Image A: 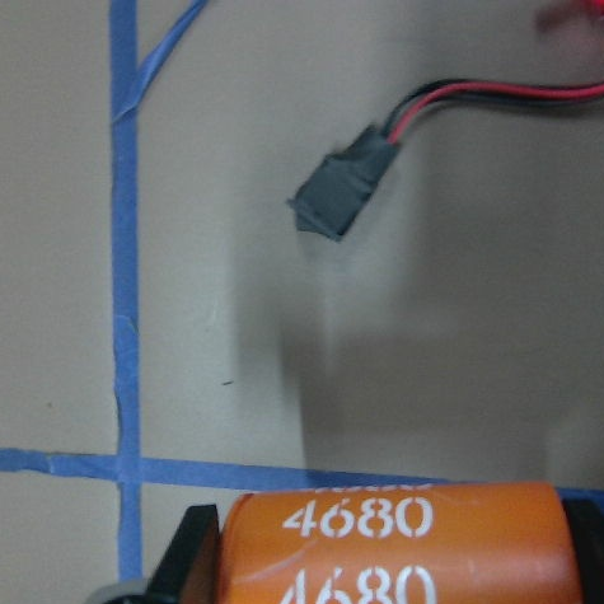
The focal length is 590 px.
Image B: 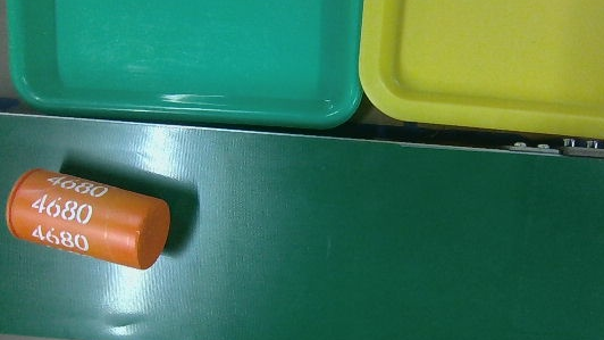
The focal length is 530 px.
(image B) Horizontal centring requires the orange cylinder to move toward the right.
